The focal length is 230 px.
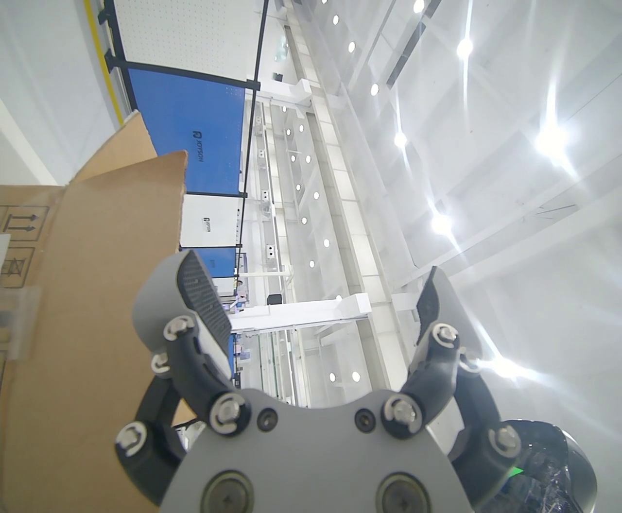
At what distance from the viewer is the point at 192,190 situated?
2824 millimetres

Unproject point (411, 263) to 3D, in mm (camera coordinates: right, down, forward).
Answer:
(2427, 187, 6033)

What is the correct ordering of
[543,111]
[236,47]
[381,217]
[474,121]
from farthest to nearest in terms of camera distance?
[381,217] → [474,121] → [543,111] → [236,47]

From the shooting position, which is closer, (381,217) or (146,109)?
(146,109)

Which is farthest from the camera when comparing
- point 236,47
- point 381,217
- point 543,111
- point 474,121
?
point 381,217

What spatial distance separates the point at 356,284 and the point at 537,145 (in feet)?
16.569

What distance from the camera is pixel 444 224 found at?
5.074m

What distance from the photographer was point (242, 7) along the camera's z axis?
148.3 centimetres

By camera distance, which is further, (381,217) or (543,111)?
(381,217)

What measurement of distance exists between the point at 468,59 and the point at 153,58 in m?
5.345

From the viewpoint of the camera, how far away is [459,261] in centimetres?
488.8

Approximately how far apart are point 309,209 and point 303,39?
264.38 inches

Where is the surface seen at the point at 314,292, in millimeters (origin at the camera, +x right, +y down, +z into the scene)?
(-120, 1265, 7997)

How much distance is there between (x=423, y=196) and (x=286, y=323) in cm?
479.1

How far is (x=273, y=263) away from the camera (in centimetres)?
770.0

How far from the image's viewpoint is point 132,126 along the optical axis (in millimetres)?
244

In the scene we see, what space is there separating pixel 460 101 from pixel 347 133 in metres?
3.709

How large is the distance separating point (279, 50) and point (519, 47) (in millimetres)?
7991

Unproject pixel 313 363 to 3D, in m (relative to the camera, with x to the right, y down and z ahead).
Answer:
(-0.155, 3.574, 7.634)

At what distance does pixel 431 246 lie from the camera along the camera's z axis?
5498mm

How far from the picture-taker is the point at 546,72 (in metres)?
3.050

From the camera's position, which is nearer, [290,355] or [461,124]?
[461,124]

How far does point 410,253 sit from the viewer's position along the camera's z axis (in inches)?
239.13
